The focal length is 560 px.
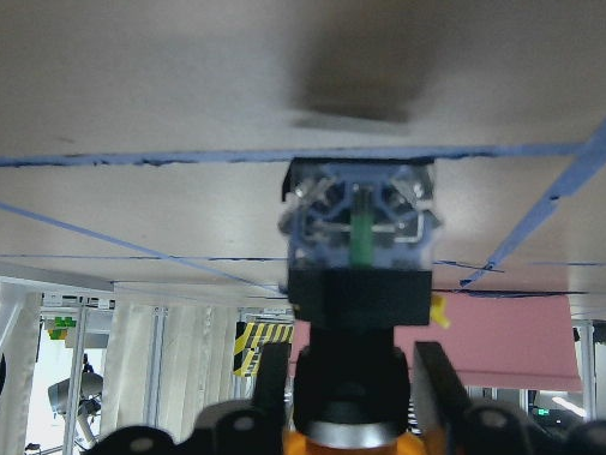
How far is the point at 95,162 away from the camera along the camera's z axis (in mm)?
186

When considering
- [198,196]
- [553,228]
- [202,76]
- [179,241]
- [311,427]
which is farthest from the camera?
[179,241]

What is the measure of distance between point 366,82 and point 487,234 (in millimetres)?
186

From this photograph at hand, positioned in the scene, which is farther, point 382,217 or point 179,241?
point 179,241

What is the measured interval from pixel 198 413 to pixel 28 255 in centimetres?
40.0

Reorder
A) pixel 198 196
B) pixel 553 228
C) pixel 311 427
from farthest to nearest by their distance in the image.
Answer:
pixel 553 228 > pixel 198 196 > pixel 311 427

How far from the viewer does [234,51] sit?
0.349ft

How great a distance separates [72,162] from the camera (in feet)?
0.61

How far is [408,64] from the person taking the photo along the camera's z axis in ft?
0.35

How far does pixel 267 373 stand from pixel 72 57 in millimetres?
83

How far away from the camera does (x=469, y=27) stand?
0.09 metres

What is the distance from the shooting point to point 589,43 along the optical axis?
0.318 feet

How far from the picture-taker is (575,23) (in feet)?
0.30

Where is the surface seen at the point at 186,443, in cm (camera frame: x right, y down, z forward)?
(-2.2, 4.0, 10.4)

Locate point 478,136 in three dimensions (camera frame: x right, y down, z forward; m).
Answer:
(0.045, -0.024, 0.144)

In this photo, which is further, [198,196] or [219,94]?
[198,196]

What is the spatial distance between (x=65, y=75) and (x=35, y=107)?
0.081ft

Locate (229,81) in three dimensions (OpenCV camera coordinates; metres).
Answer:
(-0.016, -0.031, 0.120)

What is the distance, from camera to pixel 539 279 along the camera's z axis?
468 mm

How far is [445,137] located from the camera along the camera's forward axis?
147 millimetres

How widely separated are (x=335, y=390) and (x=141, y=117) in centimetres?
8.6

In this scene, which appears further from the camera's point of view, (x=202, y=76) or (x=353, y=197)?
(x=353, y=197)

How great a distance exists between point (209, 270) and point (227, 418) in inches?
16.18
